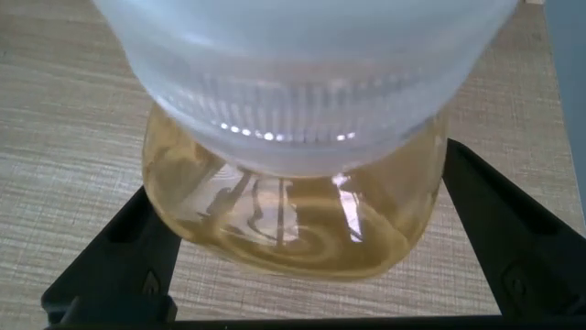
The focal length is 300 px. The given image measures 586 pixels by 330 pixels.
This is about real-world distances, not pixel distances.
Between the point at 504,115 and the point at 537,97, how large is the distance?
0.029m

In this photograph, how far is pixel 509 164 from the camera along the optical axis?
187 millimetres

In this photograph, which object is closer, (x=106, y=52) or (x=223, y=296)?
(x=223, y=296)

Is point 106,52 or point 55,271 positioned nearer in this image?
point 55,271

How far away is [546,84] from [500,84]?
0.031 m

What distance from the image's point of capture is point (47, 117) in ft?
0.713

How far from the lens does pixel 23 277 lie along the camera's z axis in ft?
0.568

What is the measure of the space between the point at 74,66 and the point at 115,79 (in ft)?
0.133

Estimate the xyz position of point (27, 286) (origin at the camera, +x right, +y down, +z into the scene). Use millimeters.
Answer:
(-151, 70, 171)

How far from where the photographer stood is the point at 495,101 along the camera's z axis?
207mm

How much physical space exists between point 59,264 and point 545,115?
0.323 m

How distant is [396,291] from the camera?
161mm

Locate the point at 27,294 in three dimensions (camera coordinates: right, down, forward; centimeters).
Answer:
(-14.9, 7.4, 16.9)

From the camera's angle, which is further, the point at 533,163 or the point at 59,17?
the point at 59,17

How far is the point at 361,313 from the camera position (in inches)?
6.23

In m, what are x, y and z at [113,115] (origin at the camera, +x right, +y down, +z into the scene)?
(-0.127, -0.036, 0.215)

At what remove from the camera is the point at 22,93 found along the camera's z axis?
0.226 m

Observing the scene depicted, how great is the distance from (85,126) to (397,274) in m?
0.230

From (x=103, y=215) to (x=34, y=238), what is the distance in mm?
43

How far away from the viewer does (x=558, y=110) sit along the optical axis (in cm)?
20.1

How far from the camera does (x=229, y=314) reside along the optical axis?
0.528 feet
